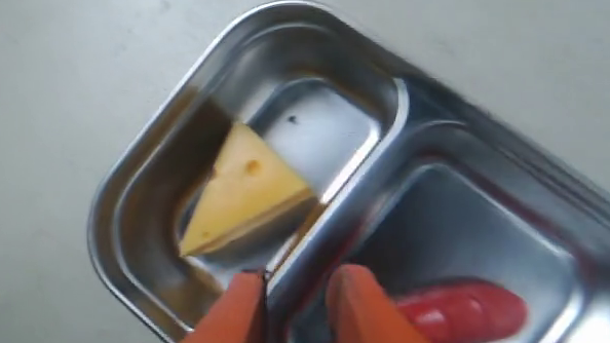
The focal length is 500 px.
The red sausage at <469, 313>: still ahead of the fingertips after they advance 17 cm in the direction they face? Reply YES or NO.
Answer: NO
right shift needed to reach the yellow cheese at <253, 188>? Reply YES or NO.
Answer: NO
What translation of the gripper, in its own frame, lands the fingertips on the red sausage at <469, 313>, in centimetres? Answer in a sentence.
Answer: The hand-frame displacement from the fingertips to the red sausage at <469, 313> is 7.5 cm to the right, 6.8 cm down and 8.9 cm forward.
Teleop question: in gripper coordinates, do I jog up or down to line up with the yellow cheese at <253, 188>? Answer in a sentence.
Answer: In the end effector's frame, pointing straight at the yellow cheese at <253, 188> requires the gripper to move down.
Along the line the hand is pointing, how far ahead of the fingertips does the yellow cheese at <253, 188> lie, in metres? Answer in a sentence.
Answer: The approach-axis offset between the TCP and the yellow cheese at <253, 188> is 0.124 m.
